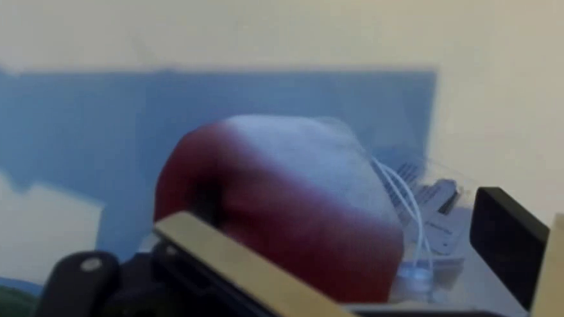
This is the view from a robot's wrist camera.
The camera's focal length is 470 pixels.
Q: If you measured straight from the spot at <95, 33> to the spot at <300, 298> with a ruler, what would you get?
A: Roughly 130 mm.
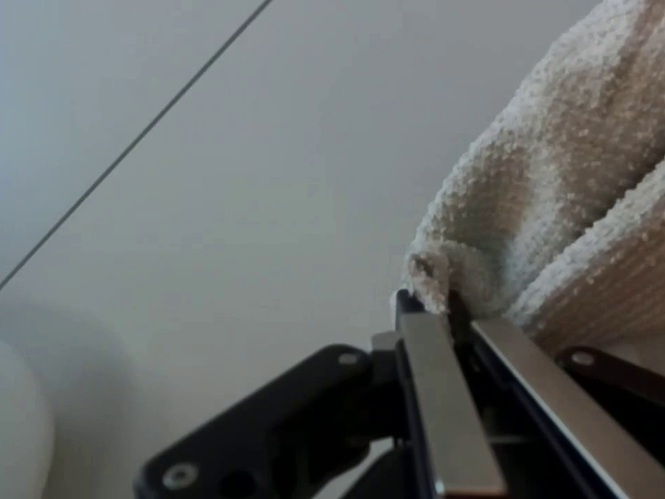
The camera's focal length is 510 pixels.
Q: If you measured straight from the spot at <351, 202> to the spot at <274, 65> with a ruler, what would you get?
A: Roughly 200 mm.
